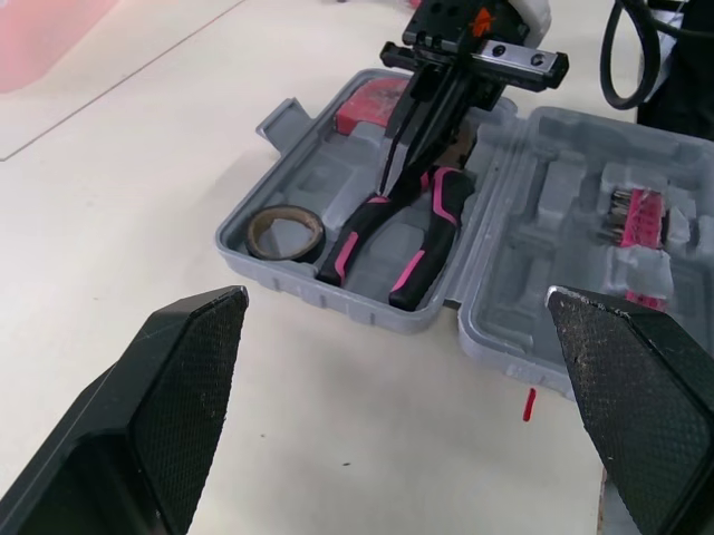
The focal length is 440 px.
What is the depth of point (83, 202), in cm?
26.9
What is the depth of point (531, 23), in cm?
22.1
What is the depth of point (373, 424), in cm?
18.5
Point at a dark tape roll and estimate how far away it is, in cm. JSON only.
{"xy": [263, 217], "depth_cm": 24.5}
